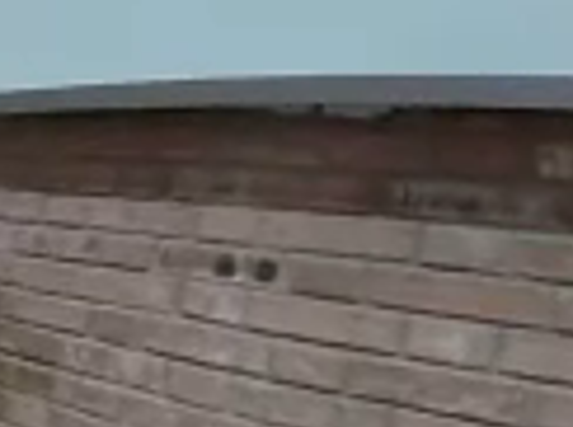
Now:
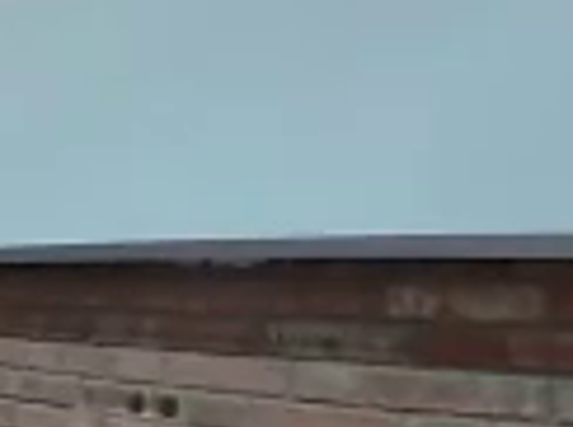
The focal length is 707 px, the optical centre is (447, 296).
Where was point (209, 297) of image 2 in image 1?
[319, 150]
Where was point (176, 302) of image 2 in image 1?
[278, 154]
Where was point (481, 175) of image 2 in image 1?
out of view
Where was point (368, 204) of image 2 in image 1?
[549, 40]
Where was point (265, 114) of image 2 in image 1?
out of view
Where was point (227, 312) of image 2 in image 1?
[343, 166]
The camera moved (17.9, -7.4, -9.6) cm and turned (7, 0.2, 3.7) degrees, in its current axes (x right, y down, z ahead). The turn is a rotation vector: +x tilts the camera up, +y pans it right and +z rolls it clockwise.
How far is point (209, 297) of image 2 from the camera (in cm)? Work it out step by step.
Same point in image 1: (319, 150)
Lens distortion: too large to triangulate
Depth by eye ≈ 105.0 cm
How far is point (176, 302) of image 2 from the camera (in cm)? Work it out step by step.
Same point in image 1: (278, 154)
Lens distortion: too large to triangulate
Depth by eye ≈ 107.2 cm
